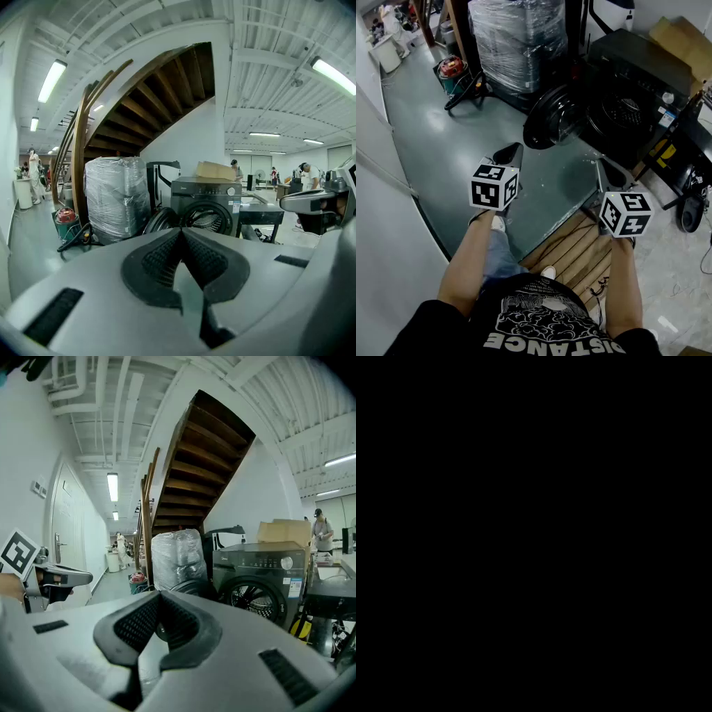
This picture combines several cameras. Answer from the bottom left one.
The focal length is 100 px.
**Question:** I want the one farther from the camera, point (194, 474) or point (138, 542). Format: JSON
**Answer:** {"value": "point (138, 542)"}

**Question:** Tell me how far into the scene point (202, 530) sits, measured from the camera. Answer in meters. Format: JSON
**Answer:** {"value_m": 2.54}

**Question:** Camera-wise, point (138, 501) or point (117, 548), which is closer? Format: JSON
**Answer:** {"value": "point (138, 501)"}

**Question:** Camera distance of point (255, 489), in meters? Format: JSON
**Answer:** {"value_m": 1.47}

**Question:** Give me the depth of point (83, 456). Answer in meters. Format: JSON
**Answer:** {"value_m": 0.98}

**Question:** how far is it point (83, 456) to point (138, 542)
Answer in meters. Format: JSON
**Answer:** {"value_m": 2.51}

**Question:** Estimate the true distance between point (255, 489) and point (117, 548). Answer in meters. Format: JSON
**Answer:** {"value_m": 4.42}

